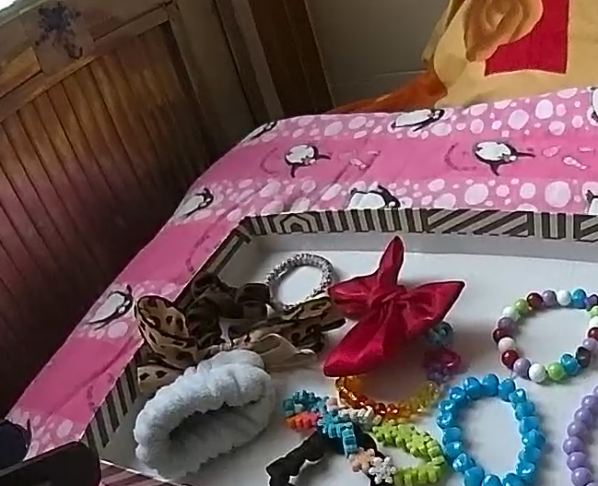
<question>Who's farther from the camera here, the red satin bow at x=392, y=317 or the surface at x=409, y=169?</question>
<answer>surface at x=409, y=169</answer>
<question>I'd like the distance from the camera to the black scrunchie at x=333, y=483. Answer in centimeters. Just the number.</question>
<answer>25.9</answer>
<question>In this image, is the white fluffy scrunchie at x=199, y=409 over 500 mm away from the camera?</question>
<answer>nope</answer>
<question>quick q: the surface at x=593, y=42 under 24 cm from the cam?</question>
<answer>nope</answer>
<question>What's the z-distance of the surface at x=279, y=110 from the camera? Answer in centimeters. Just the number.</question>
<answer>86.7</answer>
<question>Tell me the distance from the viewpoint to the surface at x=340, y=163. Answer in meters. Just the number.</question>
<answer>0.527</answer>
